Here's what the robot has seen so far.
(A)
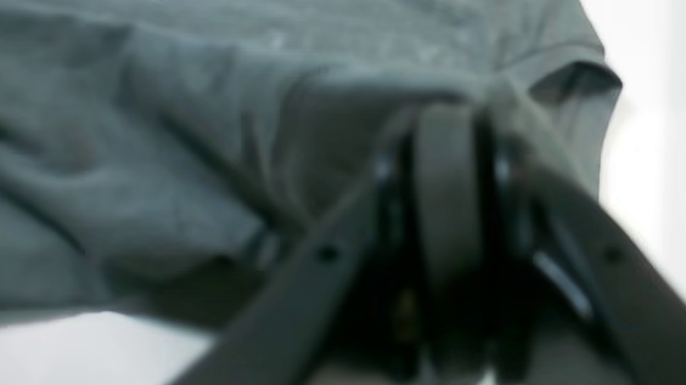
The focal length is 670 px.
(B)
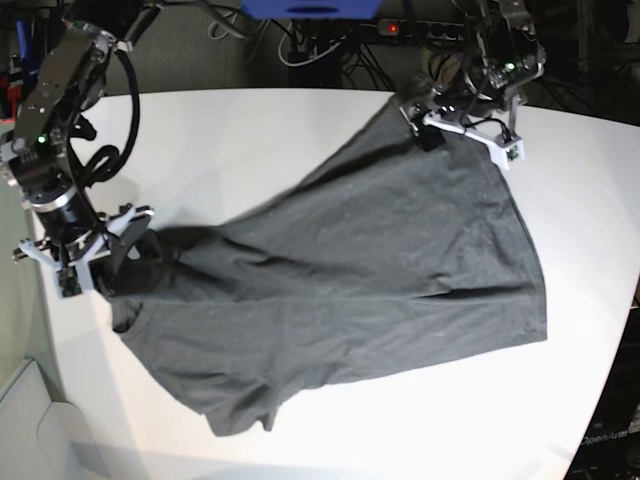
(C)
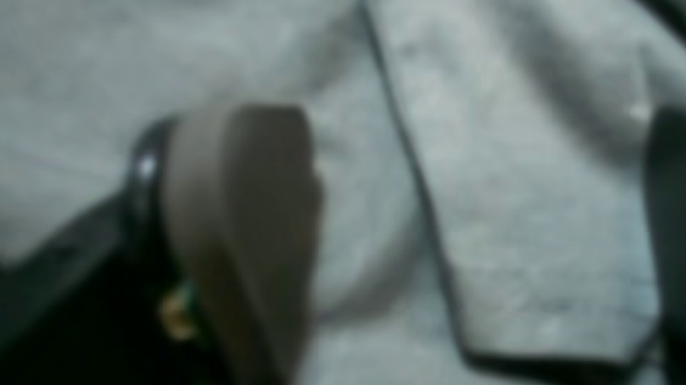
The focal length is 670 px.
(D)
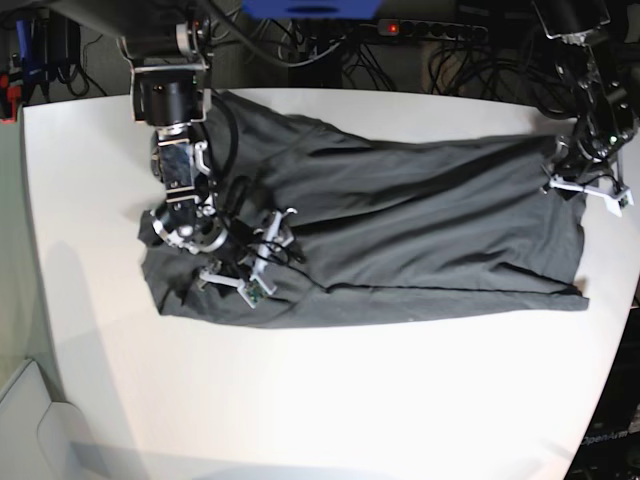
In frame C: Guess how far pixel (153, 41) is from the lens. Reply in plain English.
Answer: The camera's distance to pixel (153, 41) comes out to 4.8 inches.
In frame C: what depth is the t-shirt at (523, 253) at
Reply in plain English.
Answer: From where the picture was taken, the t-shirt at (523, 253) is about 3.7 inches away.
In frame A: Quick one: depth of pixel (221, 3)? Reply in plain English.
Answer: The camera sees pixel (221, 3) at a depth of 13.0 inches.
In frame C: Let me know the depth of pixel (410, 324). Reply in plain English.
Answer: Measured from the camera, pixel (410, 324) is 3.9 inches away.
